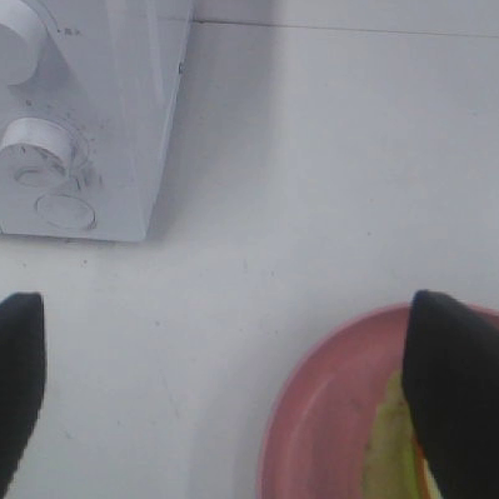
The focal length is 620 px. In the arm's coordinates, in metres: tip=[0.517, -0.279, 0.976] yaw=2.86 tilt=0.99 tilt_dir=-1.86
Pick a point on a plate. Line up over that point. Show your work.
Plate: at (329, 405)
Spot straight below the gripper: below the image
Offset right in the image ≈ 0.064 m
Offset up in the image ≈ 0.056 m
Image right, in the arm's axes = (cos(yaw), sin(yaw)) = (cos(2.86), sin(2.86)) = (-0.961, 0.278)
Image up, in the arm's axes = (-sin(yaw), cos(yaw)) = (-0.278, -0.961)
Move = offset right × image right + offset up × image up = 0.064 × (-0.961, 0.278) + 0.056 × (-0.278, -0.961) = (-0.077, -0.036) m
Target = tip + move = (0.517, -0.279) + (-0.077, -0.036) = (0.440, -0.315) m
Length of the move = √((-0.077)² + (-0.036)²) = 0.085 m
Lined up already (within 0.02 m)? 0.085 ≥ 0.02, so no
